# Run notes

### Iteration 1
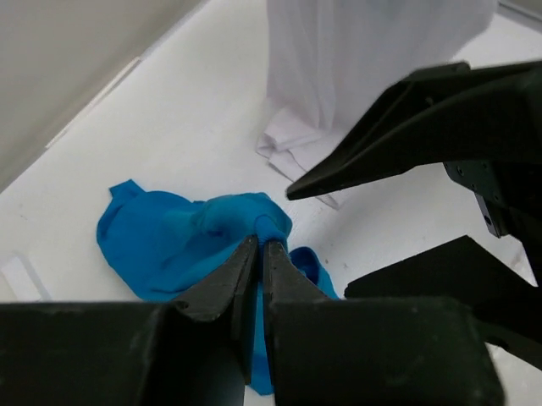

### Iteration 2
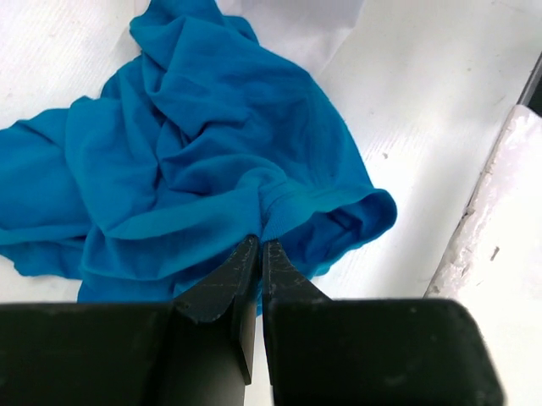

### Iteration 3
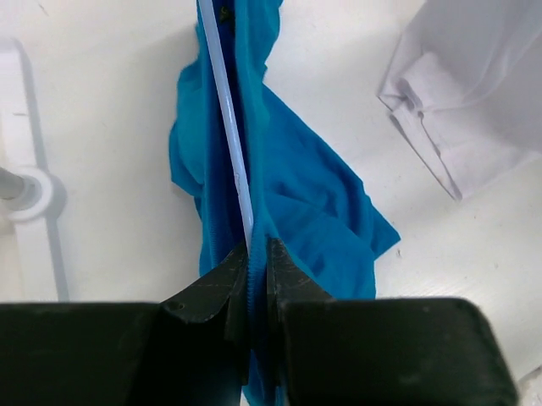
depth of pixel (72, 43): 391 mm
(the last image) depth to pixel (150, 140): 375 mm
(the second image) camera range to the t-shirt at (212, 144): 278 mm
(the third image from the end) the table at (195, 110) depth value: 579 mm
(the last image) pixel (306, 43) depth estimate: 426 mm
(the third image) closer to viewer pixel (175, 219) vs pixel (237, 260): Pixel (237, 260)
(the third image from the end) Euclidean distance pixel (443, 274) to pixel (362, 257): 313 mm
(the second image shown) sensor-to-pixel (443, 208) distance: 373 mm
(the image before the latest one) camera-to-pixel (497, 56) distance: 390 mm
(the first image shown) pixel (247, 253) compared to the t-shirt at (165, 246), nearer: Pixel (247, 253)
